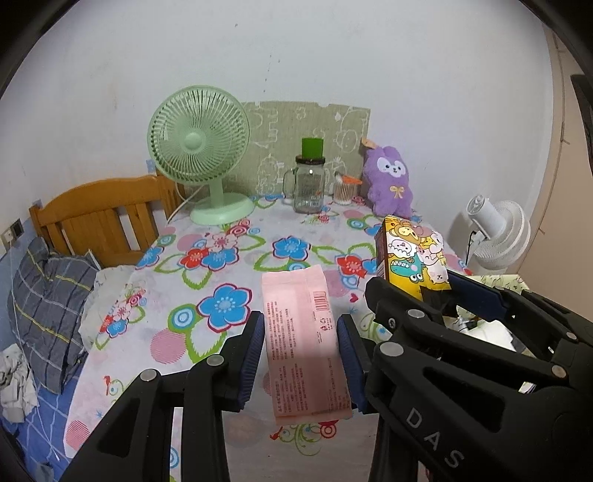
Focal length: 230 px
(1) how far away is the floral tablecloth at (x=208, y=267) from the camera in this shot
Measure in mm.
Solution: 391mm
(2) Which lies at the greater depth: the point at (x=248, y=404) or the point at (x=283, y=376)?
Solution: the point at (x=248, y=404)
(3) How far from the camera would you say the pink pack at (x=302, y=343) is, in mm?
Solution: 112mm
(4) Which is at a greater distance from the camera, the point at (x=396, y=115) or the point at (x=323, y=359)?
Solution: the point at (x=396, y=115)
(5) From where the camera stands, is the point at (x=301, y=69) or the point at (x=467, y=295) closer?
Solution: the point at (x=467, y=295)
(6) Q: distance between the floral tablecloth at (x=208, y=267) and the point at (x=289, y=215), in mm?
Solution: 252mm
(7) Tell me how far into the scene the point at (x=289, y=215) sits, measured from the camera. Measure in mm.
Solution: 559mm
